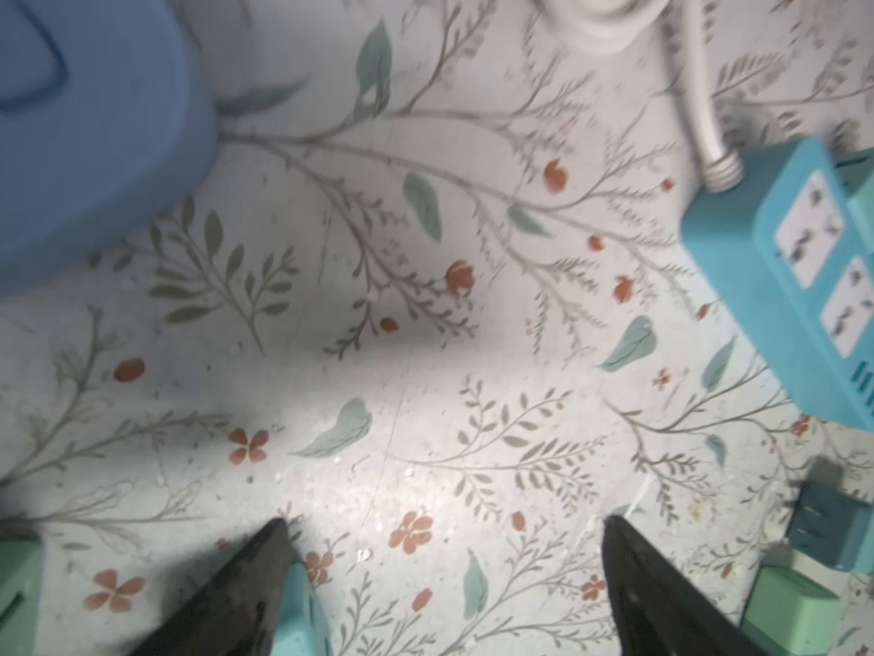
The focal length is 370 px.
Panning which way, left or right, would be sensible if you want the blue cube socket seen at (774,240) centred in the shot?
right
Which way should the block seen at (792,613) slide to reach the nearer side edge of the photo, right or left?
right
